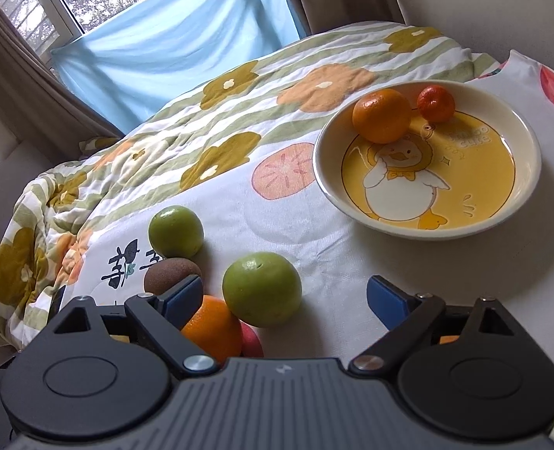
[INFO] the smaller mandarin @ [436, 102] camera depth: 9.0 in.
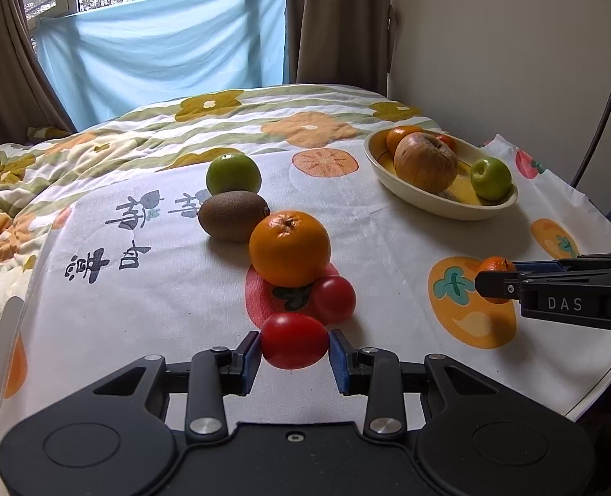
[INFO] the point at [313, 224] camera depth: 8.7 in.
